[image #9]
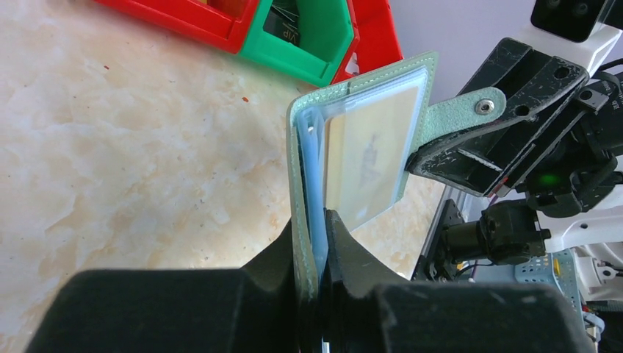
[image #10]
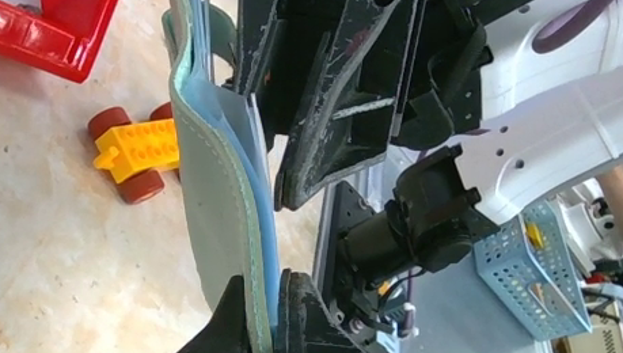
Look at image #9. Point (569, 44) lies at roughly 8.2 in from the camera.
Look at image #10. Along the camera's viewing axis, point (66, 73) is 14.1 in out.
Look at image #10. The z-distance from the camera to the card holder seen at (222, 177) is 5.0 in.
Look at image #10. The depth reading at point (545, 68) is 14.2 in.
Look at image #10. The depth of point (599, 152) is 17.8 in.
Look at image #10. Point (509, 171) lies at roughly 18.7 in from the camera.
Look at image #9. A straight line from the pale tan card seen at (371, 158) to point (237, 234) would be 6.3 in long.
